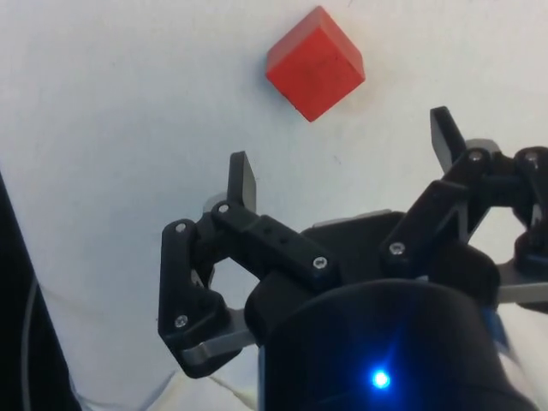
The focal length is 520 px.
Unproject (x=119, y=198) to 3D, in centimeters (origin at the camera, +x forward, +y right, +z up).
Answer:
(48.7, -14.6, 1.5)

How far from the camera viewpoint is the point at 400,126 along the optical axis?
1.387 feet

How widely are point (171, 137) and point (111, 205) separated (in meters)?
0.100

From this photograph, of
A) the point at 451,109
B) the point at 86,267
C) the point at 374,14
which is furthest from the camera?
the point at 86,267

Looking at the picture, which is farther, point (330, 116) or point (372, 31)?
point (330, 116)

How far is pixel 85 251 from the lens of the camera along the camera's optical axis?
530 millimetres

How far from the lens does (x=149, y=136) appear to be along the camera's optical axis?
44.6 centimetres

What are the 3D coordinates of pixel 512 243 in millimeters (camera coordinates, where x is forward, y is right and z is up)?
(486, 219, -27)

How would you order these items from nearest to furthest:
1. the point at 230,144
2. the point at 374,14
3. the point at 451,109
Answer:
the point at 374,14 < the point at 451,109 < the point at 230,144

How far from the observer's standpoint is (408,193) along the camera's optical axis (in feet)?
1.510

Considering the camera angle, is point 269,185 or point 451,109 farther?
point 269,185

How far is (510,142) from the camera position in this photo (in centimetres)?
42.5

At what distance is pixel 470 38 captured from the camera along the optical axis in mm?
379

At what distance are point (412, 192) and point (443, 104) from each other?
83mm

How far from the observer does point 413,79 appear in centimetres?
39.9

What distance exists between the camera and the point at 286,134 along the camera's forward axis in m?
0.434

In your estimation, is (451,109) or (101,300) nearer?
(451,109)

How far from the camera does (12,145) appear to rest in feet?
1.512

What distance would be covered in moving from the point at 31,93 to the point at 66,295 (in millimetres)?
235

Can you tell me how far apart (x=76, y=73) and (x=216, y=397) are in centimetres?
42.8

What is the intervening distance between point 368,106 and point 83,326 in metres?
0.407

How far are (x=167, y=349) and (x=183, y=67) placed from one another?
34.7 cm

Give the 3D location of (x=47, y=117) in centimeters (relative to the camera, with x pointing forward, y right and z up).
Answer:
(44.3, -19.2, 8.2)
